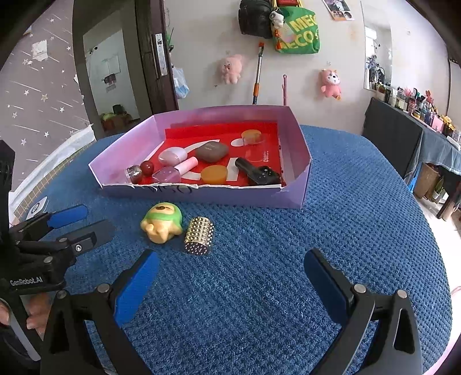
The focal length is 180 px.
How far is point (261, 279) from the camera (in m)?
0.143
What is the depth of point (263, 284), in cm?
13.9
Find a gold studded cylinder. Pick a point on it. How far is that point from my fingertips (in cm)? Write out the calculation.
Where the fingertips would meet: at (232, 248), depth ≈ 12.9 cm
Gold studded cylinder: at (199, 239), depth ≈ 15.6 cm
Forward = object depth − fingertip depth = 15.6 − 12.9 = 2.7 cm
Right of the fingertips ≈ -3.0 cm
Down from the fingertips ≈ -0.1 cm
Straight-line distance = √(forward² + right² + down²) = √(2.7² + (-3.0)² + (-0.1)²) = 4.0 cm
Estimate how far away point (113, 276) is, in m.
0.149
